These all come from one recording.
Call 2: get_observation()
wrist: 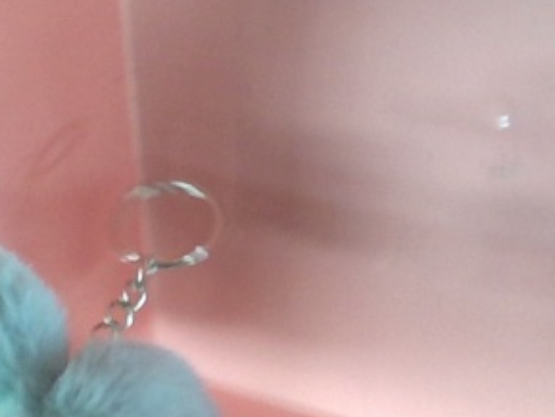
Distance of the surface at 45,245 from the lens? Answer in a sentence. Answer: From the lens, the surface at 45,245 is about 0.210 metres away.
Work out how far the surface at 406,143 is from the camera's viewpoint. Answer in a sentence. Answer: In this image, the depth of the surface at 406,143 is roughly 0.216 metres.
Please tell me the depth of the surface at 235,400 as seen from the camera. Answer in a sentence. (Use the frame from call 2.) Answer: Along the camera's viewing axis, the surface at 235,400 is 0.307 metres out.
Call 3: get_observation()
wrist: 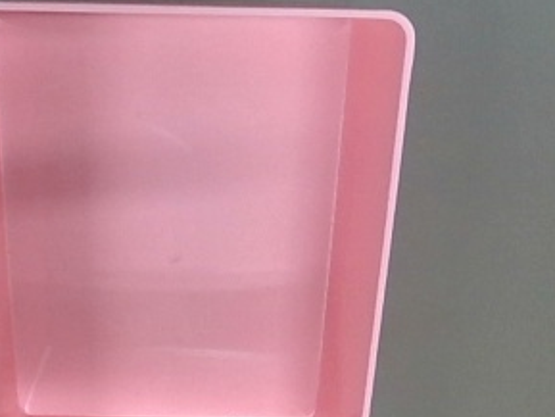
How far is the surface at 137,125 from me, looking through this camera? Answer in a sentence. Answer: In this image, the depth of the surface at 137,125 is roughly 0.462 metres.
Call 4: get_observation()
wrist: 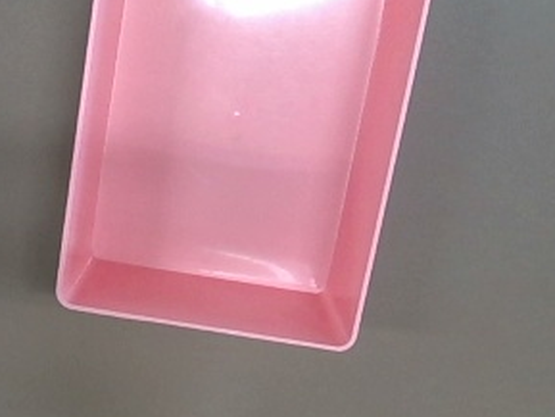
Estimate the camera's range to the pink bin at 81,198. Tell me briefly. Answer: The depth of the pink bin at 81,198 is 0.591 metres.
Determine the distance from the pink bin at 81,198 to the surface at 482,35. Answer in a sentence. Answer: As the crow flies, the pink bin at 81,198 to the surface at 482,35 is 0.366 metres.
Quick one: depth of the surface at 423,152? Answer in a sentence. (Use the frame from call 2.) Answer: In camera coordinates, the surface at 423,152 has a depth of 0.216 metres.
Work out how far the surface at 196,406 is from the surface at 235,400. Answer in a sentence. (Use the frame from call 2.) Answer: The 3D distance between the surface at 196,406 and the surface at 235,400 comes to 0.193 metres.
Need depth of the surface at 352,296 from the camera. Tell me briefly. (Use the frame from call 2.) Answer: The surface at 352,296 is at a depth of 0.258 metres.
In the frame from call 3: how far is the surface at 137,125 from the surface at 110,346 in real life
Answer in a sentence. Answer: The distance from the surface at 110,346 to the surface at 137,125 is 0.164 metres.
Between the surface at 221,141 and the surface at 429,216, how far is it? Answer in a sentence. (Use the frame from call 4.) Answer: distance from the surface at 429,216 to the surface at 221,141 is roughly 0.198 metres
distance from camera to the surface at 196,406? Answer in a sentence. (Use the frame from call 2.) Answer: The surface at 196,406 lies at roughly 0.120 metres from the camera.
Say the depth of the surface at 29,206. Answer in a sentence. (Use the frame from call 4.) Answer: The picture puts the surface at 29,206 at a depth of 0.653 metres.
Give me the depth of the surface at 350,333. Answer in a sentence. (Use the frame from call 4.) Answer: Relative to the camera, the surface at 350,333 sits at a depth of 0.609 metres.
